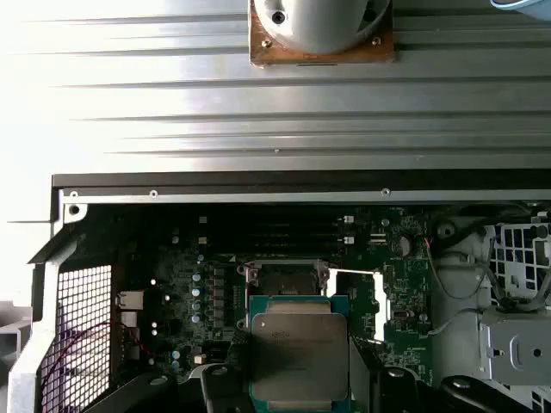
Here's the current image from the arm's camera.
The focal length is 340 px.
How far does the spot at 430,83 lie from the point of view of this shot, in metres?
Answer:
0.375 m
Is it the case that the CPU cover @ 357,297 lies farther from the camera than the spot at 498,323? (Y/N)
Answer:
Y
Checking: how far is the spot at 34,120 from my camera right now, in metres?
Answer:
0.389 m
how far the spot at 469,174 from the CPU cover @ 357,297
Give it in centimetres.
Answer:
18.3 cm
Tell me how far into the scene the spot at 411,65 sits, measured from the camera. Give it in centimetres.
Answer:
37.7 cm
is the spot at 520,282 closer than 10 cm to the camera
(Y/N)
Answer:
N
